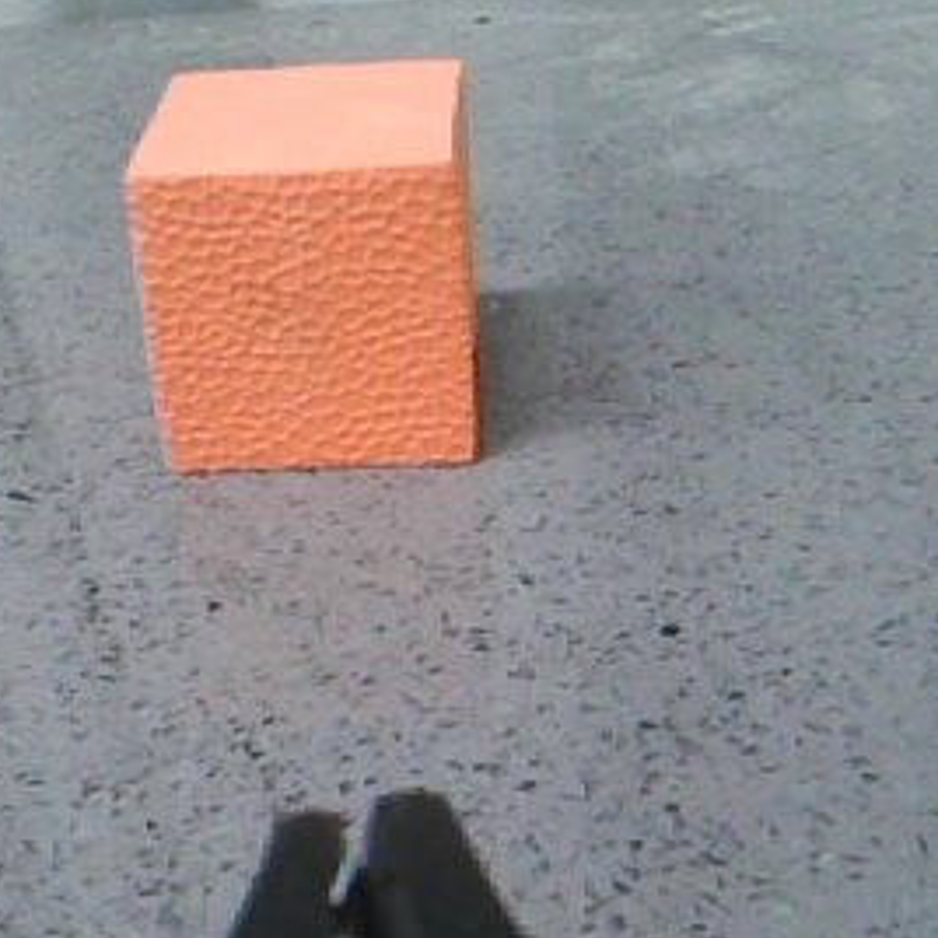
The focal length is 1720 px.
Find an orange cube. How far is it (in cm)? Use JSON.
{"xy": [292, 190], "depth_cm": 29.8}
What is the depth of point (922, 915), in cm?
21.4
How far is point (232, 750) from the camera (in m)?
0.253
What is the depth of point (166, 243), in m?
0.304
